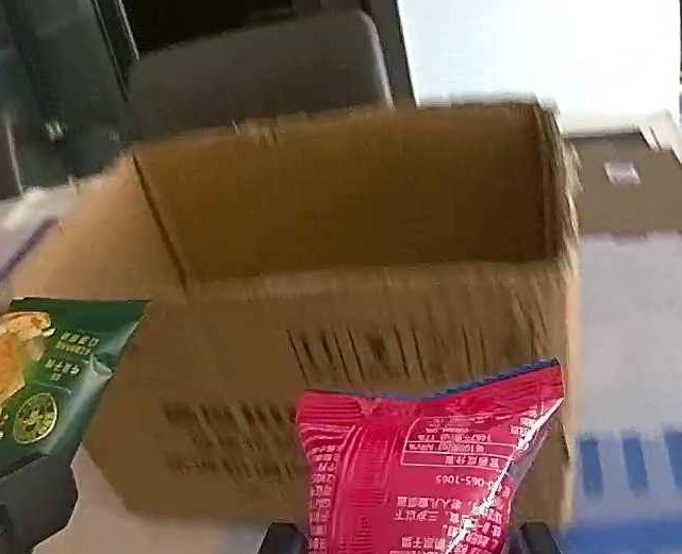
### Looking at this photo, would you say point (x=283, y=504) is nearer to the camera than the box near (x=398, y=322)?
no

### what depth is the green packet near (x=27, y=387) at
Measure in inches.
Roughly 5.7 in.

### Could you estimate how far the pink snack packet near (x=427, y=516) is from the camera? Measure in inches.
About 4.0 in.

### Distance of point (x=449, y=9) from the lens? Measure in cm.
Close to 131.9 cm.

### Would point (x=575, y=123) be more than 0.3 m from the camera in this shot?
yes

